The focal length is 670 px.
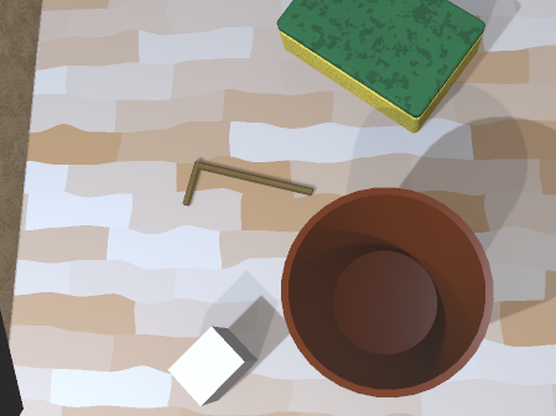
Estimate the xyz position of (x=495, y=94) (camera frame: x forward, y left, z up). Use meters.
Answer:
(0.351, -0.114, 0.059)

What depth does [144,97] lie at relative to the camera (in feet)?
1.253

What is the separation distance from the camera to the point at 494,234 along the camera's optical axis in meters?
0.337

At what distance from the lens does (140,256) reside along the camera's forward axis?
36.3 centimetres

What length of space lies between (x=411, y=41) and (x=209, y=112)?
116 mm

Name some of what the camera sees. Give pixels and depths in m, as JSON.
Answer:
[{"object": "cup", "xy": [386, 292], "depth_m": 0.335}, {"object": "sponge", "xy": [380, 35], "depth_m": 0.335}, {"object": "hex key", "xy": [239, 176], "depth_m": 0.360}, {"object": "block", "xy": [212, 365], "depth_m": 0.310}]

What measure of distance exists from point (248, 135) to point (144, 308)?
0.109 m

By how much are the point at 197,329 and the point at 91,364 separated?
61 mm

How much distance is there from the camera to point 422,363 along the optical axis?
11.20 inches

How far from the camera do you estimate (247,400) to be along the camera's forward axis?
339 mm

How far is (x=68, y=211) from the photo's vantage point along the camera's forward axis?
375 millimetres

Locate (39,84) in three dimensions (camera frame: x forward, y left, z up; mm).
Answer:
(394, 139, 72)

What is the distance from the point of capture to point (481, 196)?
342 millimetres

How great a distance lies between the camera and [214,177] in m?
0.366

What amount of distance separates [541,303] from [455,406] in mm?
66
